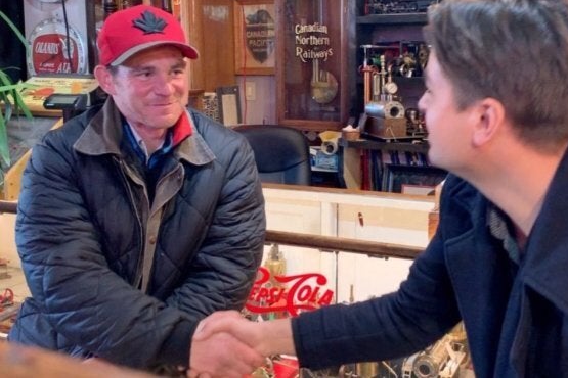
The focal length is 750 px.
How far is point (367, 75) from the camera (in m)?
4.785
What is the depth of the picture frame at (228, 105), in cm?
548.4
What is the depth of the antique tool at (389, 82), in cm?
462.1
